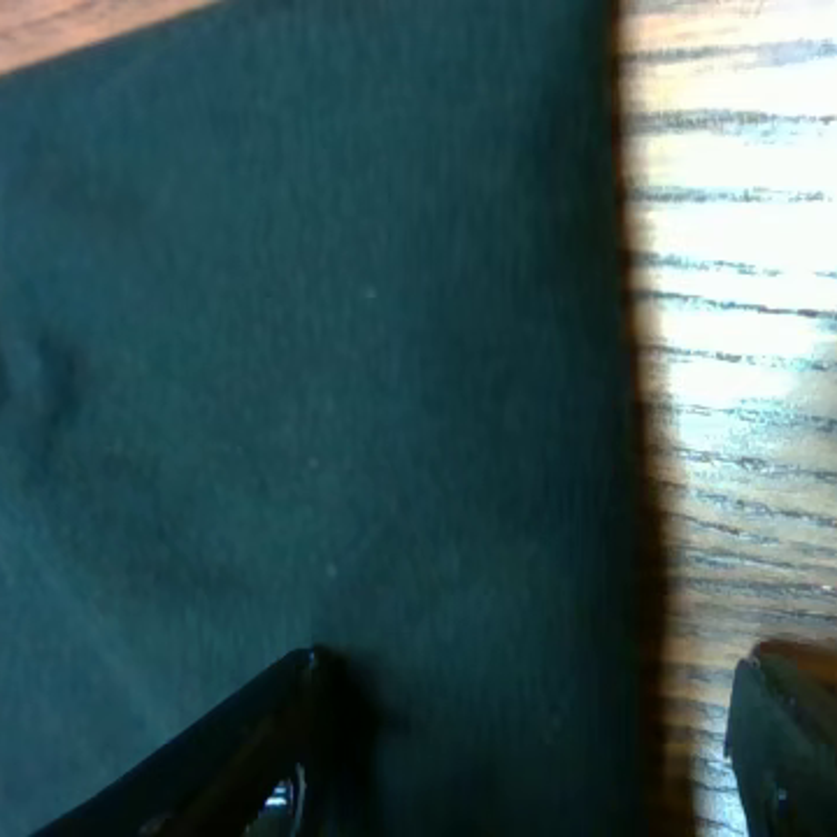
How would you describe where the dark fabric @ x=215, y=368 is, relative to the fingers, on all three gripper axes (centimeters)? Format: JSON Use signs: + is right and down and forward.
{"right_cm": -4.9, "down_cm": -2.9, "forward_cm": 3.8}
